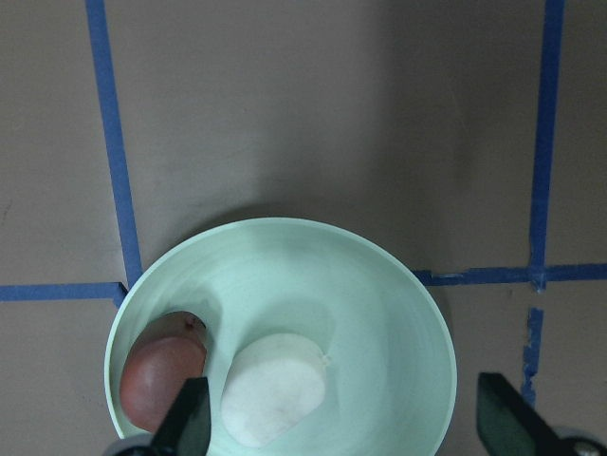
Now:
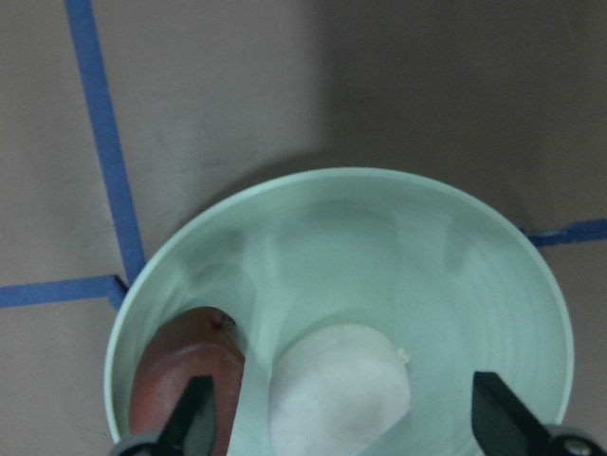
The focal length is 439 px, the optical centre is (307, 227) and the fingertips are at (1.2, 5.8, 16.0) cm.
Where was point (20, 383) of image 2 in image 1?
[43, 359]
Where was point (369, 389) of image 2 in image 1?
[293, 382]
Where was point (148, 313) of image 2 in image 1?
[140, 313]
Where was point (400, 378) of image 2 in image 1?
[318, 376]
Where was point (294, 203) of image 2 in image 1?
[253, 240]
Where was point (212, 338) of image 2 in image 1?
[184, 334]
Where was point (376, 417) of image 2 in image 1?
[297, 403]
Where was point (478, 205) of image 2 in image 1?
[390, 258]
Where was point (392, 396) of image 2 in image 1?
[311, 389]
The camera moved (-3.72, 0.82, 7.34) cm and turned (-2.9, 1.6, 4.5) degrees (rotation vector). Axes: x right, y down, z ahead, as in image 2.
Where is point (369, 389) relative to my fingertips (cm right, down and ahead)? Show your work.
Match in image 1: (293, 382)
Lens distortion: small
Corrected for the turn = (293, 382) rotated by (2.9, -1.6, -4.5) degrees = (292, 359)
Shift in x = 292 - 369 = -77 px
Pixels from centre = 292 - 307 = -15 px
Depth = (focal length * move right - pixels from centre * move ahead) / shift = (439 * (-3.72) - (-15) * 7.34) / (-77) = (-1633.08 - (-110.1)) / (-77) = -1522.98 / (-77) = 19.8 cm
Right of the camera = (x - centre x) * depth / focal length = (369 - 307) * 19.8 / 439 = 2.8 cm
Down from the camera = (y - centre y) * depth / focal length = (389 - 227) * 19.8 / 439 = 7.3 cm
From the fingertips = (right, down, depth) - fingertips = (2.8, 7.3, 19.8) - (1.2, 5.8, 16.0) = (1.6, 1.5, 3.8) cm
Would the fingertips close on that exact spot? no
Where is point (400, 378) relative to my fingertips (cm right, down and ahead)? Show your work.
Match in image 1: (318, 376)
Lens distortion: small
Corrected for the turn = (318, 376) rotated by (2.9, -1.6, -4.5) degrees = (316, 351)
Shift in x = 316 - 400 = -84 px
Pixels from centre = 316 - 307 = 9 px
Depth = (focal length * move right - pixels from centre * move ahead) / shift = (439 * (-3.72) - 9 * 7.34) / (-84) = (-1633.08 - 66.06) / (-84) = -1699.14 / (-84) = 20.2 cm
Right of the camera = (x - centre x) * depth / focal length = (400 - 307) * 20.2 / 439 = 4.3 cm
Down from the camera = (y - centre y) * depth / focal length = (378 - 227) * 20.2 / 439 = 6.9 cm
From the fingertips = (right, down, depth) - fingertips = (4.3, 6.9, 20.2) - (1.2, 5.8, 16.0) = (3.1, 1.1, 4.2) cm
Would the fingertips close on that exact spot? no
